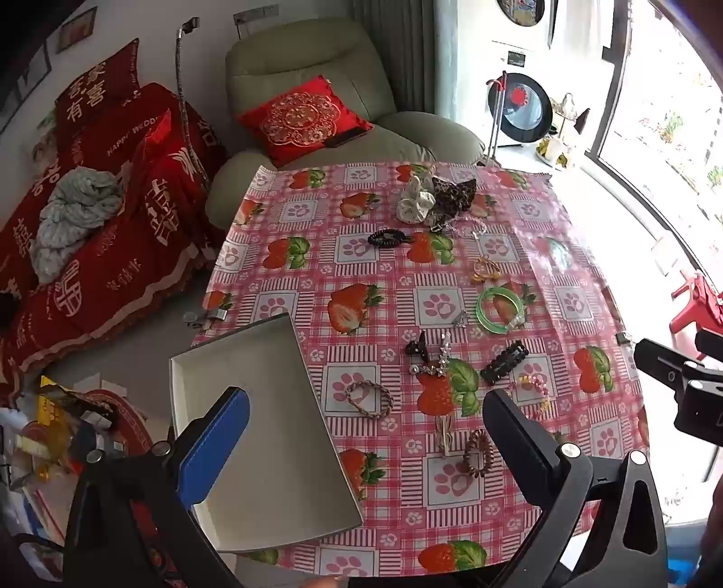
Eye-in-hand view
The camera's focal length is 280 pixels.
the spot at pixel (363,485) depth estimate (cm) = 28
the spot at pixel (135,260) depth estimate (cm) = 82
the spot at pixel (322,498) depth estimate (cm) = 27
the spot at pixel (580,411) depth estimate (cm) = 29
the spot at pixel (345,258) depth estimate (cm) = 46
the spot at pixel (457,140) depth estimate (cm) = 80
